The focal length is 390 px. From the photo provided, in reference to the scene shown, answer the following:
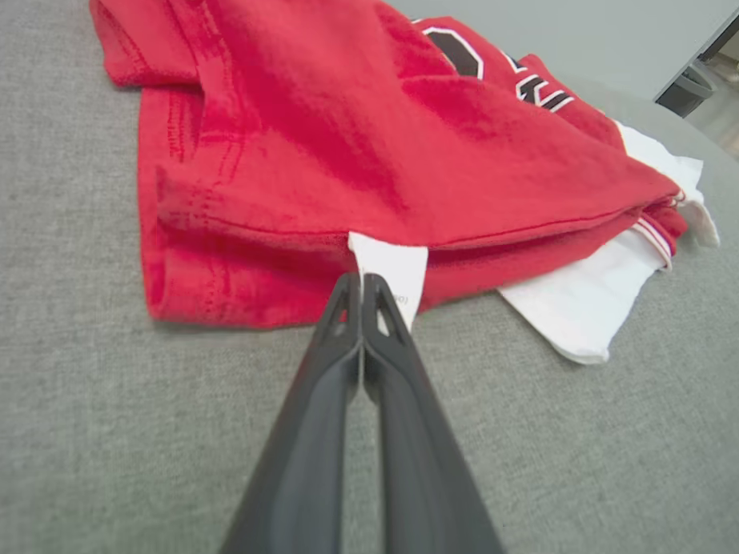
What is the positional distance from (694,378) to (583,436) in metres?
0.086

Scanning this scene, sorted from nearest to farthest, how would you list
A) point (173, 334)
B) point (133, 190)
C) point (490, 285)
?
point (173, 334), point (133, 190), point (490, 285)

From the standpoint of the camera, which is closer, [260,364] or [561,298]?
[260,364]

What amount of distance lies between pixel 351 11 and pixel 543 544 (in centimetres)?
21.0

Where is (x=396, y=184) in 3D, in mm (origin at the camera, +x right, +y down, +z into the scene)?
(10, -33, 140)

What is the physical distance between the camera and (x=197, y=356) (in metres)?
0.111

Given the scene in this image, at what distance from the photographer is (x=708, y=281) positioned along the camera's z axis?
0.245m

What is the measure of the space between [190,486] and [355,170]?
0.111 meters

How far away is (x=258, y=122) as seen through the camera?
0.153 meters

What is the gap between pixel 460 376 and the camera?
5.53 inches

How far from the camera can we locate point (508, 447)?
0.439 ft

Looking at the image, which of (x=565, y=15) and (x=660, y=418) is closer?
(x=660, y=418)

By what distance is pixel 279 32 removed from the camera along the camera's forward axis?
147 mm

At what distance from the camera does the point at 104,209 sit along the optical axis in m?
0.125

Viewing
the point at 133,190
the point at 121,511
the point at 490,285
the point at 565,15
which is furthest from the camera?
the point at 565,15

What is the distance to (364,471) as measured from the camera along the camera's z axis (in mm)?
111

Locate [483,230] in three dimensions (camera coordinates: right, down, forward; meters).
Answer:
(0.042, -0.017, 0.147)

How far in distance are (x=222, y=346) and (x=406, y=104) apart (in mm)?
119

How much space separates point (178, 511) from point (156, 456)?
0.014m

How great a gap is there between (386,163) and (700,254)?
9.59 inches

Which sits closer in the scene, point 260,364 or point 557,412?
point 260,364

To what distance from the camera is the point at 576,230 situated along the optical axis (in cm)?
18.5

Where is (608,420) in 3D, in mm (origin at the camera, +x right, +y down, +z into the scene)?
(93, 56, 156)
